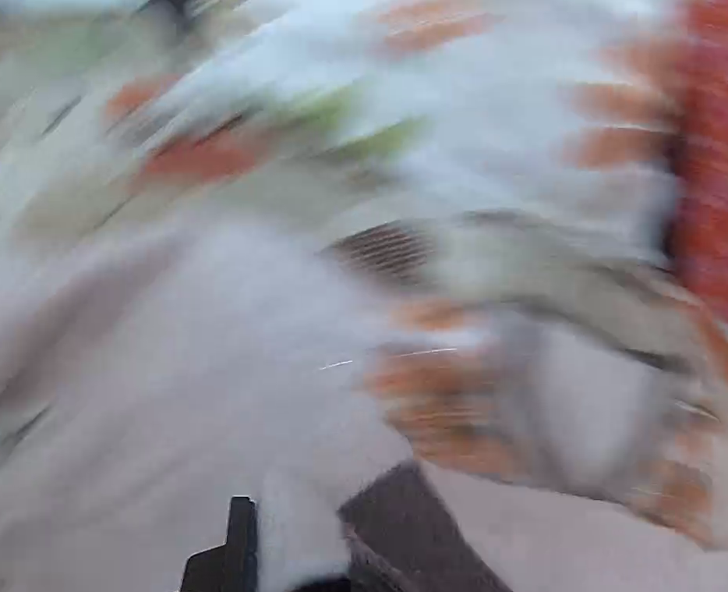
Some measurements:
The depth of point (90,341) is 0.210 m.
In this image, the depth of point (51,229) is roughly 0.254 m.
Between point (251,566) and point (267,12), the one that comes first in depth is point (251,566).
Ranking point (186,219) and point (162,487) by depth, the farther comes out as point (186,219).
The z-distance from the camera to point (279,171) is 0.338 m.
